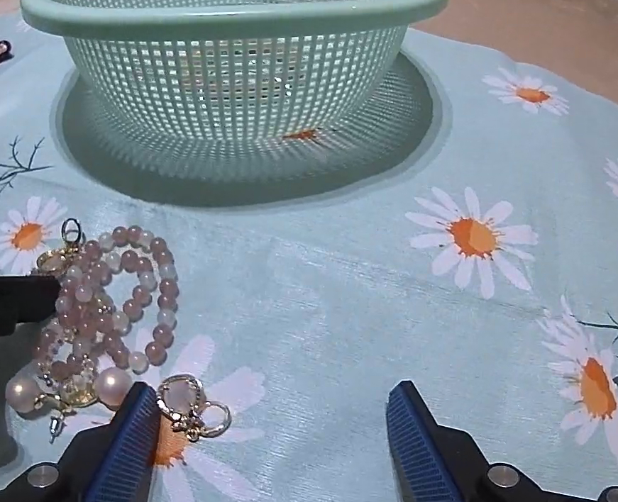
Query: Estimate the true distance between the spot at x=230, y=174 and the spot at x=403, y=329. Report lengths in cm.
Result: Looks like 9.3 cm.
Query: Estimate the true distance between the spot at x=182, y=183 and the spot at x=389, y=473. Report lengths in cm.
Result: Looks like 13.2 cm.
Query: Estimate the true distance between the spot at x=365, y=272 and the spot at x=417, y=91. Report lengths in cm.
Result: Looks like 13.4 cm.
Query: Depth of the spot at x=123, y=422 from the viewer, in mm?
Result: Roughly 87 mm.
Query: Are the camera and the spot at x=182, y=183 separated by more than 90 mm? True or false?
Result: true
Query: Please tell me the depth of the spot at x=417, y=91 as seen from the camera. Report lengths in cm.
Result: Roughly 22.9 cm from the viewpoint.
